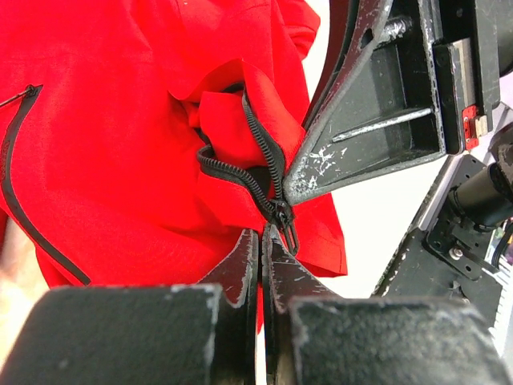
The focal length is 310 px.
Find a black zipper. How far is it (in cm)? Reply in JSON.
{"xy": [30, 94], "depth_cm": 24.3}
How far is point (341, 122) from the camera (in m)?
0.14
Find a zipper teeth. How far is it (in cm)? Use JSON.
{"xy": [255, 127], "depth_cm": 14.9}
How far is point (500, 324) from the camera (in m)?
0.33
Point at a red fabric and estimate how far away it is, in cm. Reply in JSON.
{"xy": [109, 182], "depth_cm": 23.1}
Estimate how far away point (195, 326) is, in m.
0.03
